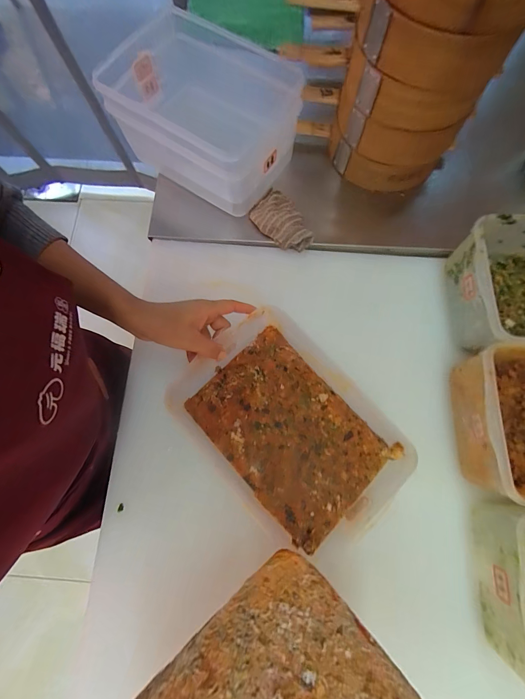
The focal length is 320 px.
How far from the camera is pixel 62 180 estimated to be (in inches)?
58.20

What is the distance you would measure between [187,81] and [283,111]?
0.657 ft

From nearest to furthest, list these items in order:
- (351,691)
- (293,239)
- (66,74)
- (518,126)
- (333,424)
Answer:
(351,691), (333,424), (293,239), (518,126), (66,74)

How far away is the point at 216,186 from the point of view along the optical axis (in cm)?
48.5

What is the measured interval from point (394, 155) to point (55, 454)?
58.1 centimetres

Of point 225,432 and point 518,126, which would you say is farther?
point 518,126

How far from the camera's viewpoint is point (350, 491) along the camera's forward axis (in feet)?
1.253

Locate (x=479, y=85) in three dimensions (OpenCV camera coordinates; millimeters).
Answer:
(277, -337, 400)

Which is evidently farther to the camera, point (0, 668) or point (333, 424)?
point (0, 668)

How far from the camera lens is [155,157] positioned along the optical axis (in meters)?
0.536

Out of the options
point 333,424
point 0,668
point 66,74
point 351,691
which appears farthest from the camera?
point 66,74

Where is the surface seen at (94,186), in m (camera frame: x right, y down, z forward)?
(-0.790, -0.763, 1.488)

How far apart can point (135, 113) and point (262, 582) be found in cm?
59.3

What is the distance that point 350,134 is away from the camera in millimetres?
489

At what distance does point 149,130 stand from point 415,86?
1.184 feet

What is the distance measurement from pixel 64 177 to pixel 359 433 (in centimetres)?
174.9

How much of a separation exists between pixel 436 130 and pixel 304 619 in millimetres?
601

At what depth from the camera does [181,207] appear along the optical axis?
60.5 cm

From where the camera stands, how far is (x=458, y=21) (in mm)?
346

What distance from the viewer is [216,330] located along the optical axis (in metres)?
0.409

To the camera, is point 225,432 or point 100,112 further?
point 100,112

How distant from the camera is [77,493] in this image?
0.418 metres

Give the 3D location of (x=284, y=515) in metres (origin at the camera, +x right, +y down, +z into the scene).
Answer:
(0.025, 0.196, 0.375)
